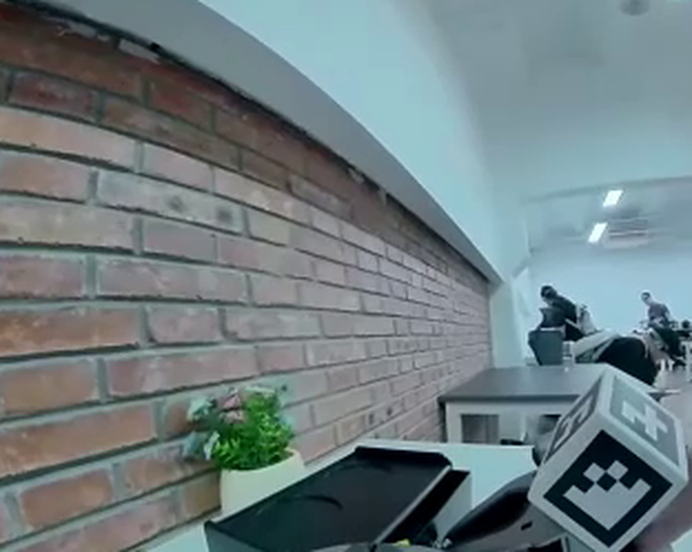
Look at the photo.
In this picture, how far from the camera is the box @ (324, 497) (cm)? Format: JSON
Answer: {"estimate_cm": 27.6}
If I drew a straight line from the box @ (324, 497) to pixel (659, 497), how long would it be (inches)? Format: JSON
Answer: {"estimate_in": 10.9}
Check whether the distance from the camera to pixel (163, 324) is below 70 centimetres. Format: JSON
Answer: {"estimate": true}
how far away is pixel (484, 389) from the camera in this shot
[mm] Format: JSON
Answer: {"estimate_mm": 1316}
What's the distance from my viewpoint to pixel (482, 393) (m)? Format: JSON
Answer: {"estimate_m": 1.219}
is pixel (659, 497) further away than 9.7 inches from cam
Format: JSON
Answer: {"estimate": false}
